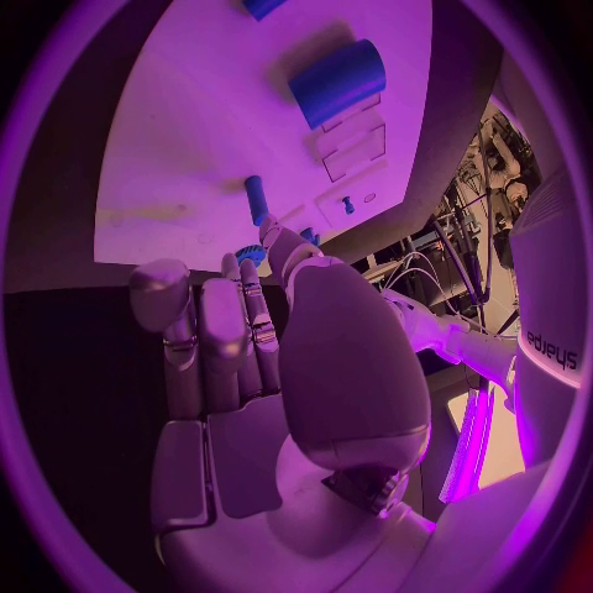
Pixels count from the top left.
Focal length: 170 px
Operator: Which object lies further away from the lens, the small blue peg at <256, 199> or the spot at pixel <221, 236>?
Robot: the spot at pixel <221, 236>
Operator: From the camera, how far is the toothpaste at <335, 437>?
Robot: This photo doesn't show any toothpaste.
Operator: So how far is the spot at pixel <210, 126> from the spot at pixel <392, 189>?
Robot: 29.5cm
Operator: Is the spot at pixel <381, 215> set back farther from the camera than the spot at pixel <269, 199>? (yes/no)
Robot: yes
